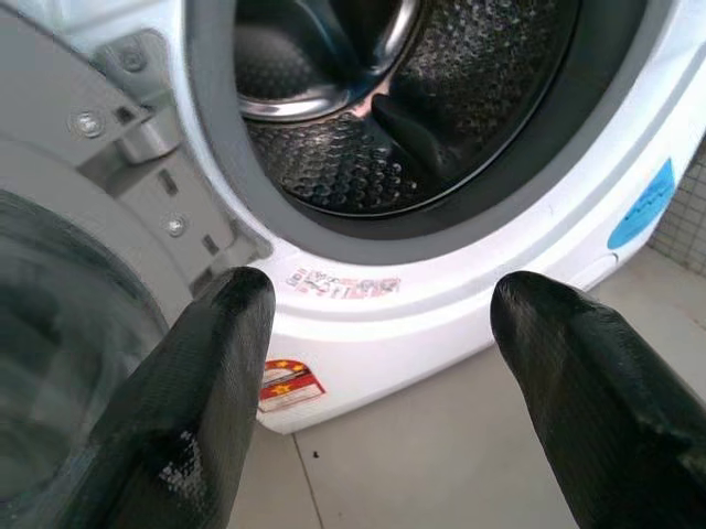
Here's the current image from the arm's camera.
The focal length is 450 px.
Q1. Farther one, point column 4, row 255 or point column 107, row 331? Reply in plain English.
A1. Of point column 4, row 255 and point column 107, row 331, the camera is farther from point column 107, row 331.

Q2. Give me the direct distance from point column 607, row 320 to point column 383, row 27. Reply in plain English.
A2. Measured point to point, point column 607, row 320 and point column 383, row 27 are 74 cm apart.

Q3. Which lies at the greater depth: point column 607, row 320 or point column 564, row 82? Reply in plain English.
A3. When point column 607, row 320 and point column 564, row 82 are compared by camera distance, the farther is point column 564, row 82.

